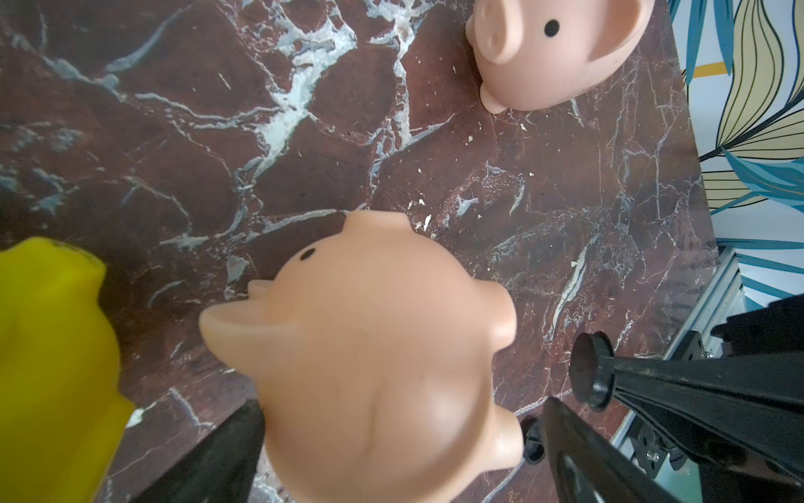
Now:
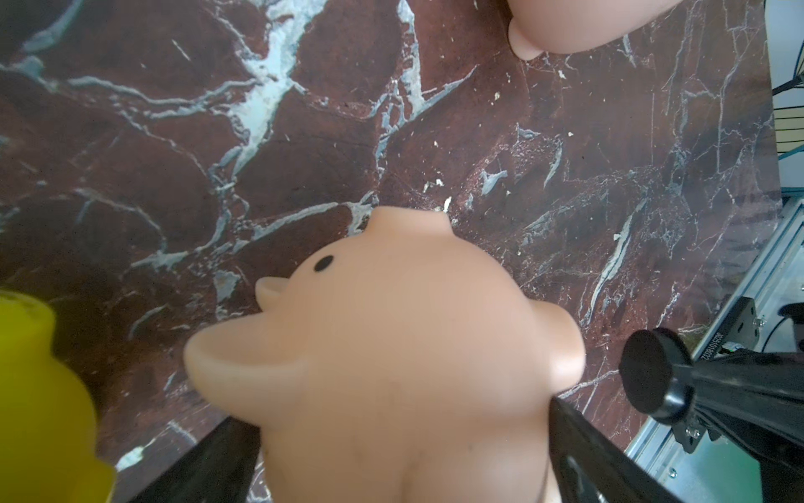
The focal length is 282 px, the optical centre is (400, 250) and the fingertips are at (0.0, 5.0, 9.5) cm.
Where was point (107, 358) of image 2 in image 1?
[127, 321]
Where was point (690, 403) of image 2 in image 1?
[612, 389]
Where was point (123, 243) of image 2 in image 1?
[156, 224]
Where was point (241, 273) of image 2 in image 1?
[250, 260]
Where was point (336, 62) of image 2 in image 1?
[343, 101]
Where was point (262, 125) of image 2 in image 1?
[280, 142]
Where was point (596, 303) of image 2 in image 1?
[557, 322]
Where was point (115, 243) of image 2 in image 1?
[149, 223]
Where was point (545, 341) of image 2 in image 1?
[485, 308]
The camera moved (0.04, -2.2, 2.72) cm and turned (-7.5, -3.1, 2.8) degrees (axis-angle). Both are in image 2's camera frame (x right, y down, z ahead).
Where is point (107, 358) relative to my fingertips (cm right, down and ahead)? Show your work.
Match in image 1: (127, 321)
Lens distortion: small
Corrected for the turn = (127, 321) rotated by (7.5, 3.1, -2.8) degrees = (164, 292)
Shift in y = 292 − 358 = -66 px
Pixels from centre = 292 − 250 = 42 px
Depth = (focal length × move down − pixels from centre × move ahead) / shift = (282 × (-2.2) − 42 × 2.72) / (-66) = (-620.4 − 114.24) / (-66) = -734.64 / (-66) = 11.1 cm
Right of the camera ≈ -11.6 cm
Down from the camera ≈ 4.0 cm
Offset = (right, down, depth) − fingertips = (-11.6, 4.0, 11.1) − (0.0, 5.0, 9.5) = (-11.6, -1.0, 1.6) cm
Is that point where the fingertips would close? no
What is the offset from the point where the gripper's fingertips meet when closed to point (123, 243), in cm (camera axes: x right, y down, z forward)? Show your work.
Match in image 1: (156, 224)
Lens distortion: small
Corrected for the turn = (156, 224) rotated by (7.5, 3.1, -2.8) degrees = (176, 200)
Shift in x = 176 − 123 = 53 px
Pixels from centre = 176 − 400 = -224 px
Depth = (focal length × move right − pixels from centre × move ahead) / shift = (282 × 0.04 − (-224) × 2.72) / 53 = (11.28 − (-609.28)) / 53 = 620.56 / 53 = 11.7 cm
Right of the camera = (x − centre x) × depth / focal length = (123 − 400) × 11.7 / 282 = -11.5 cm
Down from the camera = (y − centre y) × depth / focal length = (243 − 250) × 11.7 / 282 = -0.3 cm
Offset = (right, down, depth) − fingertips = (-11.5, -0.3, 11.7) − (0.0, 5.0, 9.5) = (-11.5, -5.3, 2.2) cm
Is that point where the fingertips would close? no
